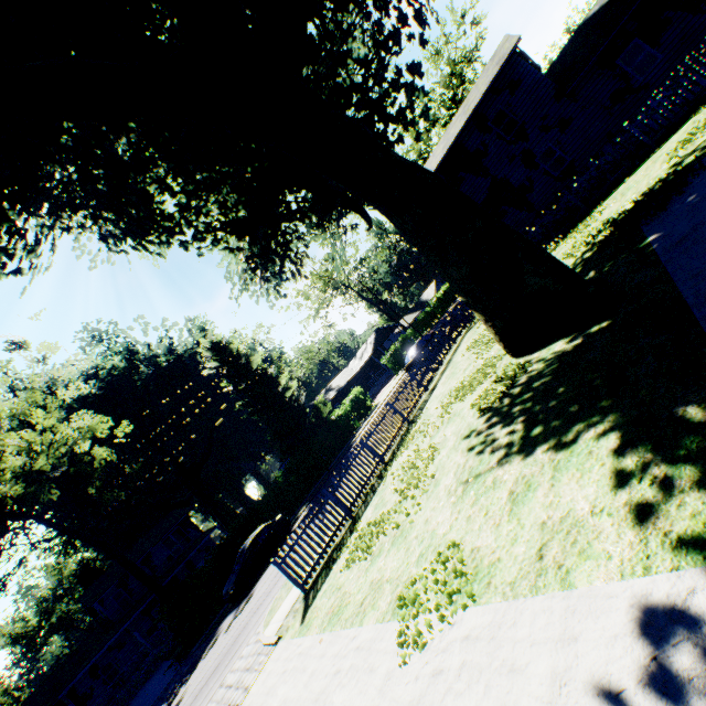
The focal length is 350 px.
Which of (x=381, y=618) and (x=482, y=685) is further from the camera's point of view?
(x=381, y=618)

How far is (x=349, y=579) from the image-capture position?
25.3ft

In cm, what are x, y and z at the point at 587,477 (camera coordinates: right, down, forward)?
(262, 139, 395)

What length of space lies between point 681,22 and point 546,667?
83.0 feet

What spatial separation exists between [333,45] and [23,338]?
74.7 ft

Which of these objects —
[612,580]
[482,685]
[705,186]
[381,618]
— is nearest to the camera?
[612,580]

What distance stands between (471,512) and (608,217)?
11.2 metres

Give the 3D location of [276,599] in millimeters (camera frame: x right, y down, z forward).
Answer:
(-2489, 8005, 11461)

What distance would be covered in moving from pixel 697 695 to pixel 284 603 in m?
10.7

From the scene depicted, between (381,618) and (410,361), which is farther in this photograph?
(410,361)

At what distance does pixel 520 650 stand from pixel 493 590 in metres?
0.79

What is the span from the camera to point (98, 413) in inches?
1693

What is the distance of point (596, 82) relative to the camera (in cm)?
1794

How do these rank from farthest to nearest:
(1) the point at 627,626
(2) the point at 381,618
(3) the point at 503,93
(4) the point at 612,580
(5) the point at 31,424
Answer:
(5) the point at 31,424, (3) the point at 503,93, (2) the point at 381,618, (4) the point at 612,580, (1) the point at 627,626

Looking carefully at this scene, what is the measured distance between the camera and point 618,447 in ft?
12.8

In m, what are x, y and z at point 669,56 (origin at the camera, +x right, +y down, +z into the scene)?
(14.70, -13.78, 16.42)

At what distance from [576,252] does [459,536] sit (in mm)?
10916

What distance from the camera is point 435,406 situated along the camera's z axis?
13.1m

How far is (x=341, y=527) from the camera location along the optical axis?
36.7 ft

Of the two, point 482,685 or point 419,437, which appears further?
point 419,437

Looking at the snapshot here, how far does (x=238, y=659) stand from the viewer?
34.0 ft

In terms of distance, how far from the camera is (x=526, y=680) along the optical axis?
2863 mm

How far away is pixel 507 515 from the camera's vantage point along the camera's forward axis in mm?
4648
